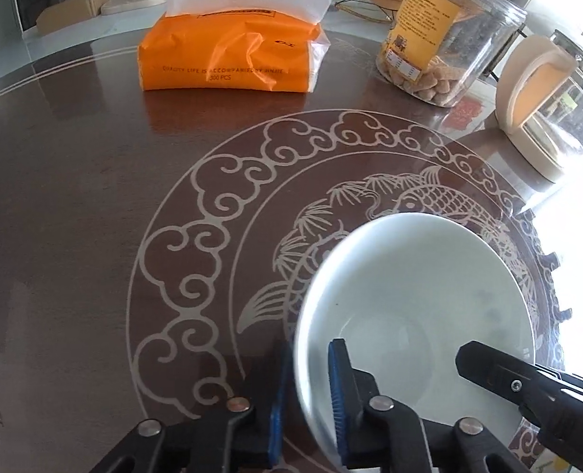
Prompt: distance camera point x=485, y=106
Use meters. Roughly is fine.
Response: 0.32

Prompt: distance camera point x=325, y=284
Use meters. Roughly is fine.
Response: 0.10

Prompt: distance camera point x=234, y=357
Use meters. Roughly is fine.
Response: 0.13

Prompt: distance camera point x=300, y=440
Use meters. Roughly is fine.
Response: 0.11

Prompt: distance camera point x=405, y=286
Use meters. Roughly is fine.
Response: 0.14

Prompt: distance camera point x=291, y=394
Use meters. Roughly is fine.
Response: 0.13

